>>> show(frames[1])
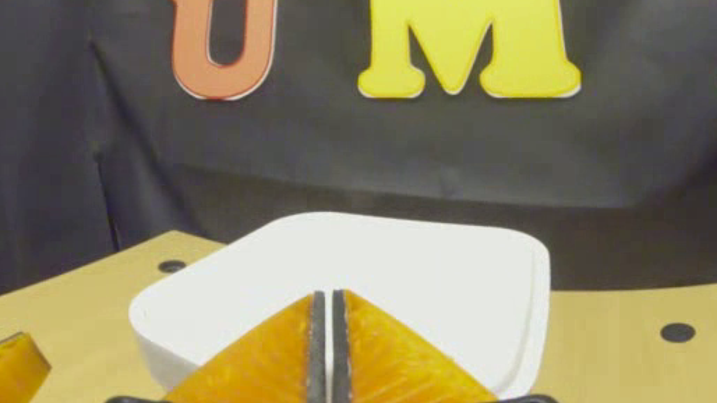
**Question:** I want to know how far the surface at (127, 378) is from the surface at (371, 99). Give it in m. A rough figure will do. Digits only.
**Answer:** 0.61

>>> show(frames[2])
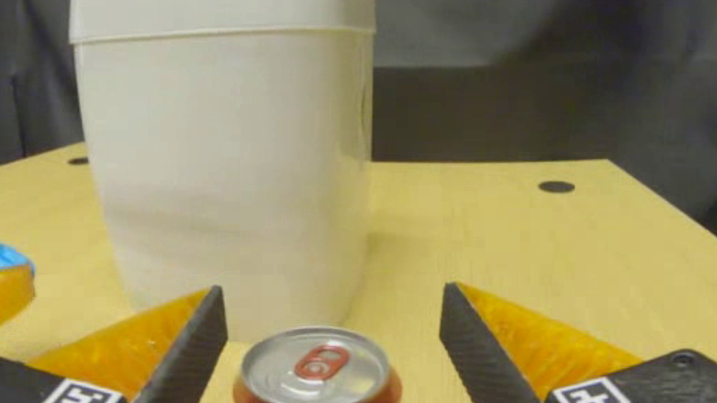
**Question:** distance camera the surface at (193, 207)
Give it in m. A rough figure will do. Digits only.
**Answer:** 0.26

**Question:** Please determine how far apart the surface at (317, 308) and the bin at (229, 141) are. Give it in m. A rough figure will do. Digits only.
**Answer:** 0.15

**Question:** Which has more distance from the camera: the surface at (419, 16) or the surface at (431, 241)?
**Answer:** surface at (419, 16)

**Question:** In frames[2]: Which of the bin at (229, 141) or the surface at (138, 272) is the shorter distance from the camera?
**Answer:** bin at (229, 141)

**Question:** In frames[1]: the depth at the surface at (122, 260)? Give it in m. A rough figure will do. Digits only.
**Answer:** 0.81

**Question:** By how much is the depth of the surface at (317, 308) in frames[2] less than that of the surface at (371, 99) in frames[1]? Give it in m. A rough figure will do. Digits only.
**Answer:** 0.40

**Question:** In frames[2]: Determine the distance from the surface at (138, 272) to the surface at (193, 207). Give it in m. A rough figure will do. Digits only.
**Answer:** 0.09

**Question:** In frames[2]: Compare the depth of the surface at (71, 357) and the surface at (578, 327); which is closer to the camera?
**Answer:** surface at (71, 357)

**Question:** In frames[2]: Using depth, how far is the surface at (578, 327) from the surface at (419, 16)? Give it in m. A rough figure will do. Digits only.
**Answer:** 0.60

